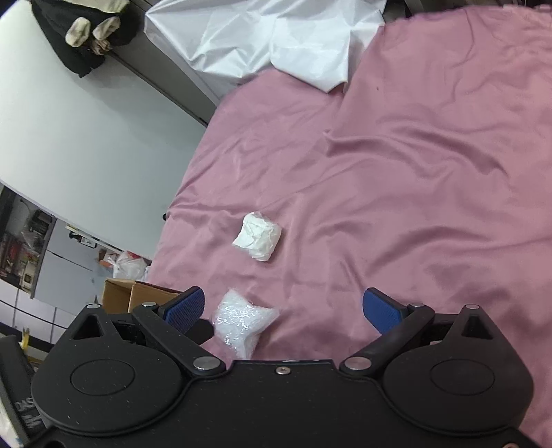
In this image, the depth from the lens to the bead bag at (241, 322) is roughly 21.6 centimetres.
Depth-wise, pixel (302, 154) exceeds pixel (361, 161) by 6.4 centimetres.
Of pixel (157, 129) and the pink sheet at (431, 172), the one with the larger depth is pixel (157, 129).
